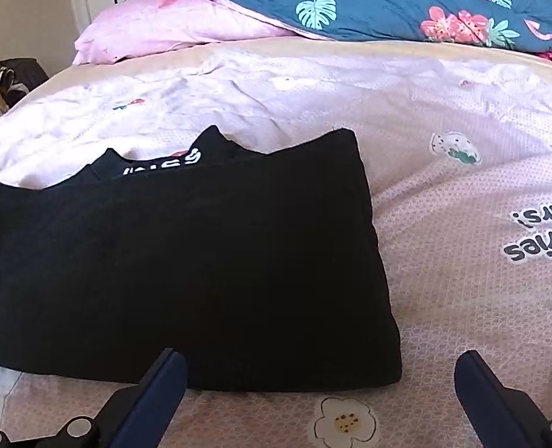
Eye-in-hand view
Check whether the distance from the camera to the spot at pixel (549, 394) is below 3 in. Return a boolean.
False
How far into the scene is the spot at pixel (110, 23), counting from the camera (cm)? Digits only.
100.5
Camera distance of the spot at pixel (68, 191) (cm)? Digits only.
34.5
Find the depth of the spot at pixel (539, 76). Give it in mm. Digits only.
471
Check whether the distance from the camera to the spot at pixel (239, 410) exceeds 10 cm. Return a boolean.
True
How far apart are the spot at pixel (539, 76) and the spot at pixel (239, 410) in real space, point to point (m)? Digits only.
0.690
